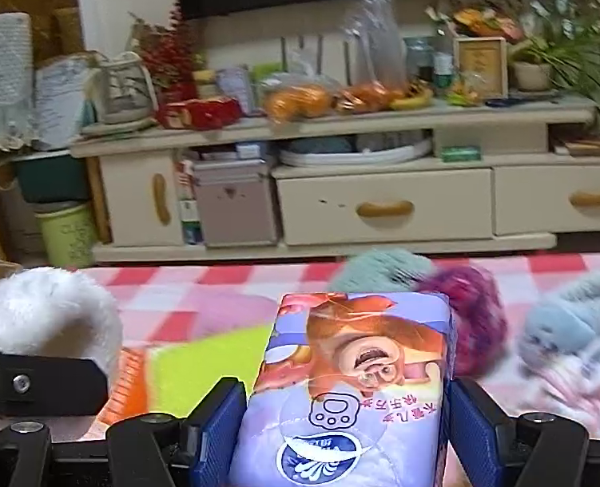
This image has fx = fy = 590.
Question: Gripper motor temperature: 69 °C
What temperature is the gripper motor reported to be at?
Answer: The gripper motor is at 69 °C.

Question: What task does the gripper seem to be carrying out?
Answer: Picking up a cartoon-printed pack

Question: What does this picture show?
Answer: A gripper holds a purple pack with a cartoon character on it above a red-and-white checked cloth with plush items, in front of a cluttered cream-coloured cabinet.

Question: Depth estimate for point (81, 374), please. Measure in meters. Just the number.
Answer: 0.144

